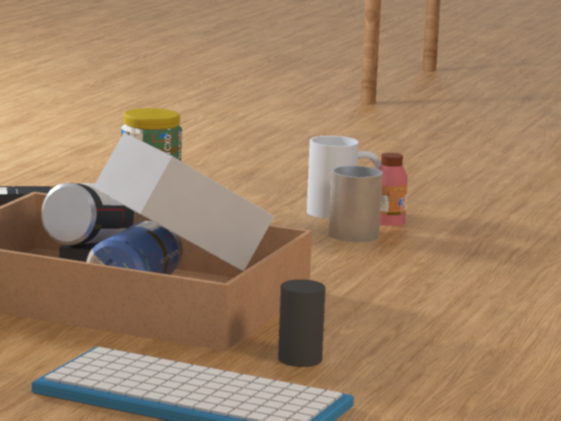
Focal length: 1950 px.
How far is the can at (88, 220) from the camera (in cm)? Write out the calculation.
Real size ≈ 7.2 cm
Edge pixels: (88, 183), (88, 243)
Apparent size = 243 - 183 = 60 px
Distance from the camera = focal length * real size / apparent size = 1950 * 7.2 / 60 = 234.0 cm
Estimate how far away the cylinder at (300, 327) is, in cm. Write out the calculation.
Real size ≈ 9.2 cm
Edge pixels: (299, 366), (303, 280)
Apparent size = sqrt((303 - 299)^2 + (366 - 280)^2) = 86 px
Distance from the camera = focal length * real size / apparent size = 1950 * 9.2 / 86 = 208.6 cm
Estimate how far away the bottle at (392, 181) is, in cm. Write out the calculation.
Real size ≈ 10.0 cm
Edge pixels: (392, 152), (394, 225)
Apparent size = sqrt((394 - 392)^2 + (225 - 152)^2) = 73 px
Distance from the camera = focal length * real size / apparent size = 1950 * 10.0 / 73 = 267.1 cm
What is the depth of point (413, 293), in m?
2.38
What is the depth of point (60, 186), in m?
2.33
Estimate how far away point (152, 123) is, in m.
2.62
